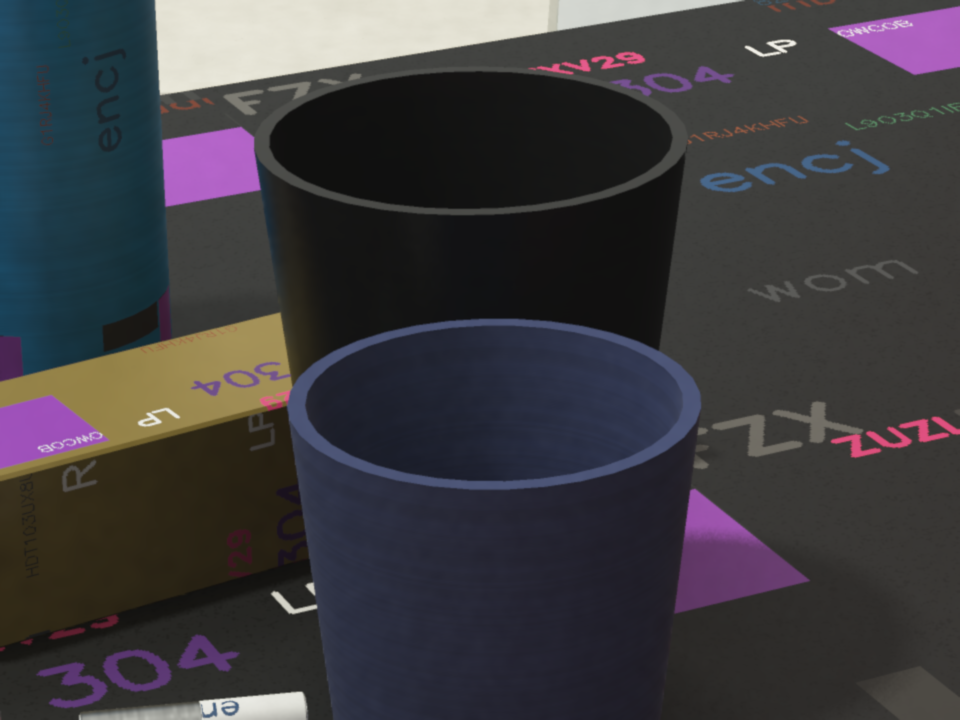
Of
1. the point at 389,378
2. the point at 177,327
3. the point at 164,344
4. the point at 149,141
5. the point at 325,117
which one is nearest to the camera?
the point at 389,378

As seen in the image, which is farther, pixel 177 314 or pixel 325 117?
pixel 177 314

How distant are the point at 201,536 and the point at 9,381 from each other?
0.181 ft

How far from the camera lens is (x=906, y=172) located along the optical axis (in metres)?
0.959

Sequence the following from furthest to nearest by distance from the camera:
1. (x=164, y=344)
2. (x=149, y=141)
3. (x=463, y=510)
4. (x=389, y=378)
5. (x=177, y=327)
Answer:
1. (x=177, y=327)
2. (x=149, y=141)
3. (x=164, y=344)
4. (x=389, y=378)
5. (x=463, y=510)

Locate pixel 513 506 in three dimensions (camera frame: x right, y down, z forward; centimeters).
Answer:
(0.5, 2.3, 54.1)

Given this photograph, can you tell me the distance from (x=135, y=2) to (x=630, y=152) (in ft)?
0.503

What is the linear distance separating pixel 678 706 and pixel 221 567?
0.110 meters

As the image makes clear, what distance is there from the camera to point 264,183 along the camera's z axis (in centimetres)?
65.4

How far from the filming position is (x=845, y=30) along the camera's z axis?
1.077 m

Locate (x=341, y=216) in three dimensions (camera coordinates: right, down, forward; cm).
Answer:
(-2.6, -2.7, 63.4)

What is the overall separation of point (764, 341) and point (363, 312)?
228 mm

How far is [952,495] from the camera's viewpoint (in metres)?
0.769

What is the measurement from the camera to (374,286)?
638mm

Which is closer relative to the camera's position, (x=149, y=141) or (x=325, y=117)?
(x=325, y=117)

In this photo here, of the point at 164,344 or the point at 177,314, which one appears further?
the point at 177,314

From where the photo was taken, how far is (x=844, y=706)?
0.681 m

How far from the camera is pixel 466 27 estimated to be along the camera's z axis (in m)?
2.610

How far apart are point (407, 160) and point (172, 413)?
75 mm

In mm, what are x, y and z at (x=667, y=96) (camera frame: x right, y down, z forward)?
(56, -79, 1021)

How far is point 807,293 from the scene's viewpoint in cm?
87.9

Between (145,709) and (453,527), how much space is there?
0.139 metres

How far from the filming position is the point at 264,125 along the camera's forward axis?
2.202ft
